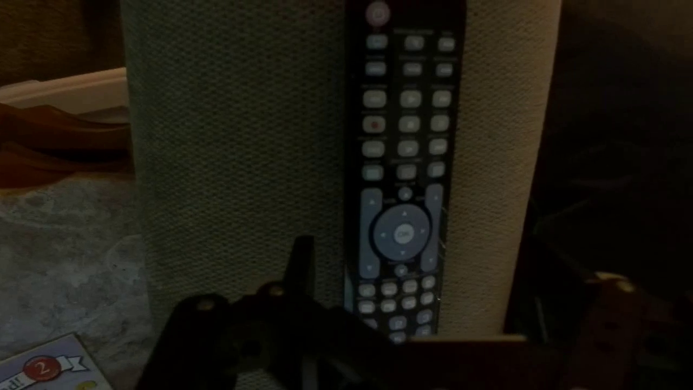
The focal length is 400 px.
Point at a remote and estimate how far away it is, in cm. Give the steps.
Location: (401, 162)
Edge pixels: (346, 169), (451, 170)
Size in pixels = √((451 − 346)² + (170 − 169)²) = 105 px
True size ≈ 4.6 cm
Distance = focal length × true size ÷ size in pixels = 400 × 4.6 ÷ 105 = 17.5 cm
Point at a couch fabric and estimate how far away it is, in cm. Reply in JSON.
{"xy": [239, 162], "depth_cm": 18.7}
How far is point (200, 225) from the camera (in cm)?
20.0
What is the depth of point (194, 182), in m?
0.195
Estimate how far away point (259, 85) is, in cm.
17.6
